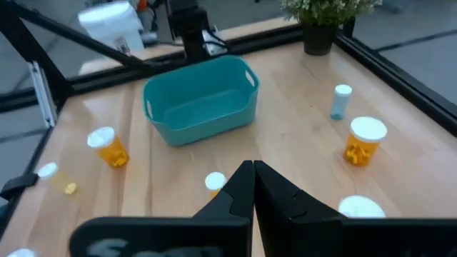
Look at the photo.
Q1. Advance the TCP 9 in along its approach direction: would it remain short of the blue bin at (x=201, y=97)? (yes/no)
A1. yes

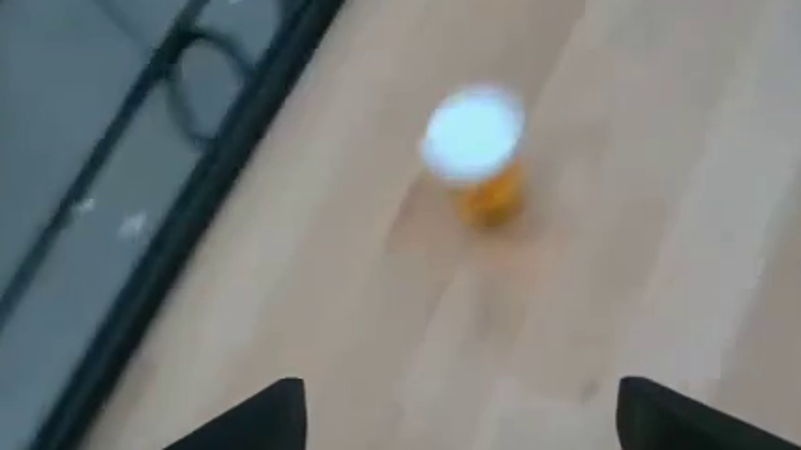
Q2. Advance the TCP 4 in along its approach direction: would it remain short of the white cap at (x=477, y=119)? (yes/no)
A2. yes

